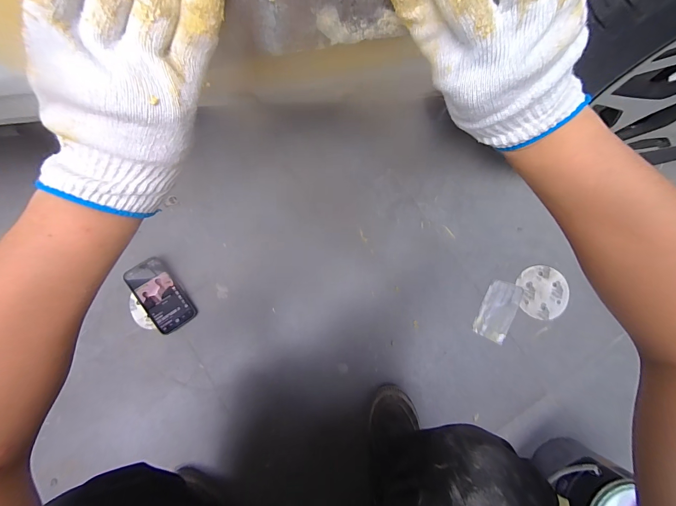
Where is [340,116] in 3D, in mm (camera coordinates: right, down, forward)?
(7, -315, 700)

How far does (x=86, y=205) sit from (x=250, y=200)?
533mm

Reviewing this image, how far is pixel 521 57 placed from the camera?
0.181 meters

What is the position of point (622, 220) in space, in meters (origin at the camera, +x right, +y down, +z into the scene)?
(0.206, -0.024, 0.220)

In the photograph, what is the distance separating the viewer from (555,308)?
692 millimetres

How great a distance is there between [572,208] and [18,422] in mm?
435

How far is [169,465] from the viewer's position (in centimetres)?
64.1

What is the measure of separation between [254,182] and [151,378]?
50.4cm

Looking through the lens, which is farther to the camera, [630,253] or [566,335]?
[566,335]

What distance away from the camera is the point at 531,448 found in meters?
0.651

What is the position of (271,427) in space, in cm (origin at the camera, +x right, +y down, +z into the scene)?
(-14.4, 37.9, 65.8)

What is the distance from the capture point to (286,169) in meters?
0.734

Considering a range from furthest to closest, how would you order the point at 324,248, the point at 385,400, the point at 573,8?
1. the point at 324,248
2. the point at 385,400
3. the point at 573,8

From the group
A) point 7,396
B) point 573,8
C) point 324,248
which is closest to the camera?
point 573,8

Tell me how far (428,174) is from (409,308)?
1.053 feet

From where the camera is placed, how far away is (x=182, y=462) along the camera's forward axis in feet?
2.120

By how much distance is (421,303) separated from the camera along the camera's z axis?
27.76 inches

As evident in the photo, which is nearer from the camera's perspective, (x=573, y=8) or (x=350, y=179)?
(x=573, y=8)

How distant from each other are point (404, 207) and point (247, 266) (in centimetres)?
39.8

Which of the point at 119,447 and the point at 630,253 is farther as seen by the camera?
the point at 119,447

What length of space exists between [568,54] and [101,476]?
0.587m

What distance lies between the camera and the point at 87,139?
0.191 metres

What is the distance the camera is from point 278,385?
0.677 m
